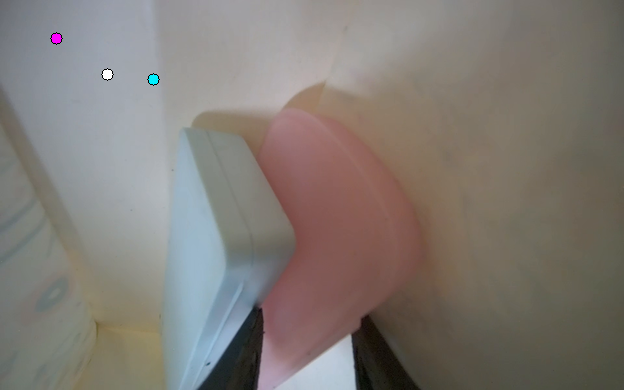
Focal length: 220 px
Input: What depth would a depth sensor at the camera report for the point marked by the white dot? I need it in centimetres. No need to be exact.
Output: 8 cm
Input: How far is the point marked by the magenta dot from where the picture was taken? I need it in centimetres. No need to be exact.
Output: 8 cm
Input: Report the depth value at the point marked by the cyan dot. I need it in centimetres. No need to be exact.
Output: 8 cm
